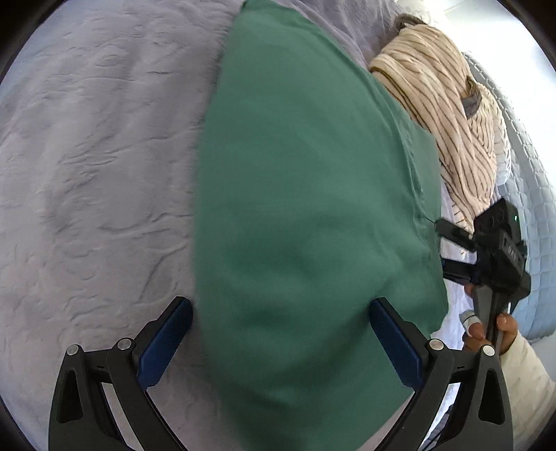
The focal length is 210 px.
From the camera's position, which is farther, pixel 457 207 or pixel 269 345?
pixel 457 207

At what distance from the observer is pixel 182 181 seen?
104mm

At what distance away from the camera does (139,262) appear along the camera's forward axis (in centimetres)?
9.0

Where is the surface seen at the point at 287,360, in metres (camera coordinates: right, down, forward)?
(0.004, 0.064, 0.096)

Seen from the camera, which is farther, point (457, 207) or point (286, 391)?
point (457, 207)

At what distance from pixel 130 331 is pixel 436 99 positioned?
1.564ft

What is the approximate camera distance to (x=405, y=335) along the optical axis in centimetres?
7.2

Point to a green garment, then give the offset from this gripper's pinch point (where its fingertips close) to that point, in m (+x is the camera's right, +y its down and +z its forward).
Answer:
(306, 208), offset (0.014, -0.048, -0.027)

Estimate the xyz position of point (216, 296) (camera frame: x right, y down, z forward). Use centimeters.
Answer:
(-2.8, 2.8, 9.4)

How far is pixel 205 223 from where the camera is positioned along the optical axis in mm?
99

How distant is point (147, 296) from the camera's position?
8.9 cm

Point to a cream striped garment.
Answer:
[448,115]

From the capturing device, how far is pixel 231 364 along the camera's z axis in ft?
0.302

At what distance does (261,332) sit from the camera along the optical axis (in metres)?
0.094

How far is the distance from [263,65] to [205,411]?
0.701 ft

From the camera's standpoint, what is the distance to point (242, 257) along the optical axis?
0.096 meters

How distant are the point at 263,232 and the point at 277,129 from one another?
2.10 inches

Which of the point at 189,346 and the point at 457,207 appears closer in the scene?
the point at 189,346

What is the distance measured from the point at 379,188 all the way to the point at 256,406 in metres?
0.159
